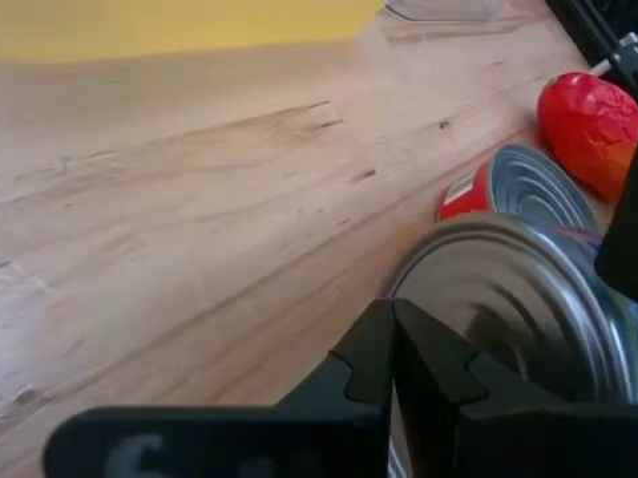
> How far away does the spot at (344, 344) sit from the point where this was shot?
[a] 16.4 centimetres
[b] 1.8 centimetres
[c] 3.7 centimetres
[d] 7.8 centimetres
d
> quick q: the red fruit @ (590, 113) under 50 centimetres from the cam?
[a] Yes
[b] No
a
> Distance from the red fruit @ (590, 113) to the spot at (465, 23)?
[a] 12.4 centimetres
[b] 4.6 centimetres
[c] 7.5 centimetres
a
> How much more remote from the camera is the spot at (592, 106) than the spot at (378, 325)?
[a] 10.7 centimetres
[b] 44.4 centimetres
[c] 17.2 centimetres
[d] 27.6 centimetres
c
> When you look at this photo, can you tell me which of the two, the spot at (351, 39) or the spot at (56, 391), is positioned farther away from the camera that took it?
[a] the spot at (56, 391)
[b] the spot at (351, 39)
b
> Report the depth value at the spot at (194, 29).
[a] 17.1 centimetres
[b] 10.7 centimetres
a
